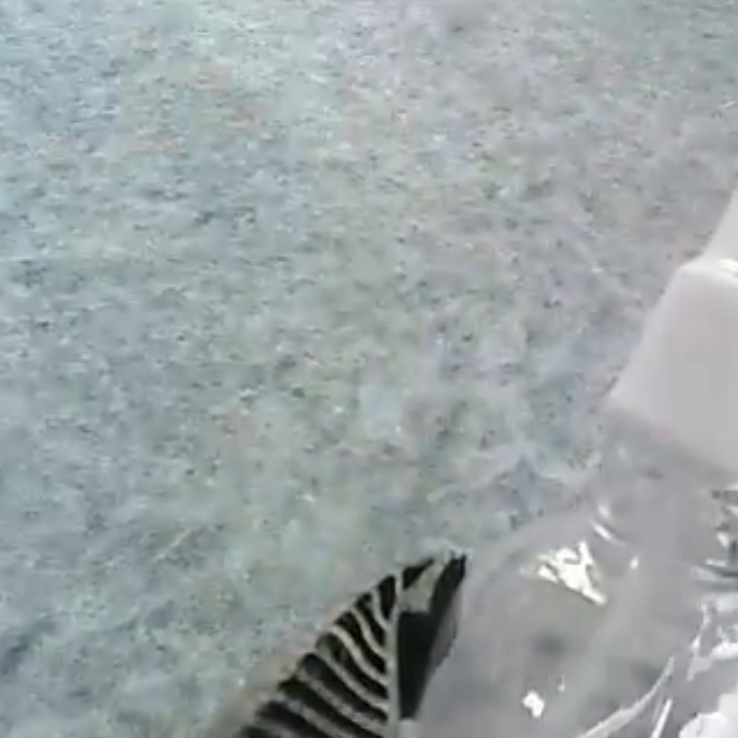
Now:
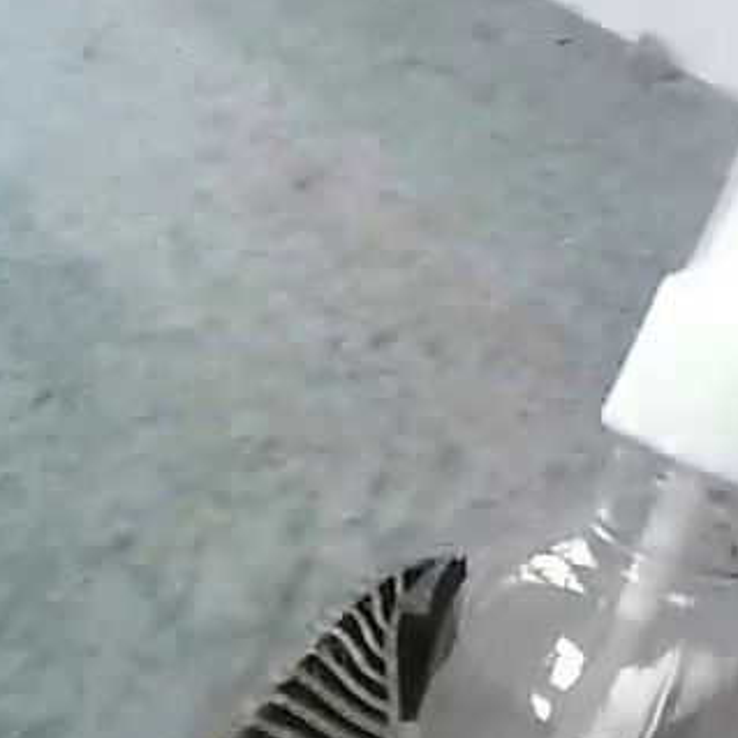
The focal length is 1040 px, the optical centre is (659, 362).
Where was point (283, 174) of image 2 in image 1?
[440, 16]
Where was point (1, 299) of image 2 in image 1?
[161, 122]
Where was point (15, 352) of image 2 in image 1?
[174, 175]
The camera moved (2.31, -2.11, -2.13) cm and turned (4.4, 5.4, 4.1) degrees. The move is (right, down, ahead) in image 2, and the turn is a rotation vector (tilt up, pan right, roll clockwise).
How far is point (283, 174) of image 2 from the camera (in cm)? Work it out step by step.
Match in image 1: (440, 16)
Lens distortion: small
Corrected for the turn = (440, 16) rotated by (-4.4, -5.4, -4.1) degrees = (320, 115)
Disparity in y = 115 - 174 = -59 px
Pixels from centre = 115 - 362 = -247 px
Depth = (focal length · move down - pixels from centre · move ahead) / disparity = (1040 · (-2.11) - (-247) · (-2.13)) / (-59) = (-2194.4 - 526.11) / (-59) = -2720.51 / (-59) = 46.1 cm
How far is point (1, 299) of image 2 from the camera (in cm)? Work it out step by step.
Match in image 1: (161, 122)
Lens distortion: small
Corrected for the turn = (161, 122) rotated by (-4.4, -5.4, -4.1) degrees = (28, 235)
Disparity in y = 235 - 299 = -64 px
Pixels from centre = 235 - 362 = -127 px
Depth = (focal length · move down - pixels from centre · move ahead) / disparity = (1040 · (-2.11) - (-127) · (-2.13)) / (-64) = (-2194.4 - 270.51) / (-64) = -2464.91 / (-64) = 38.5 cm
